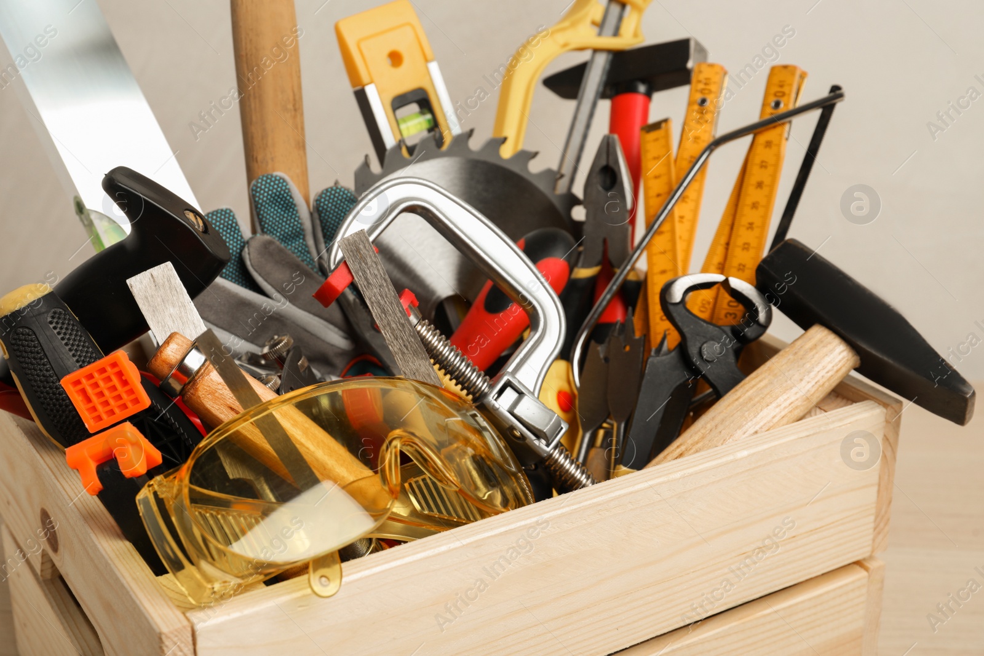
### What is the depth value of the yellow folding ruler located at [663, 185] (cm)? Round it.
Roughly 66 centimetres

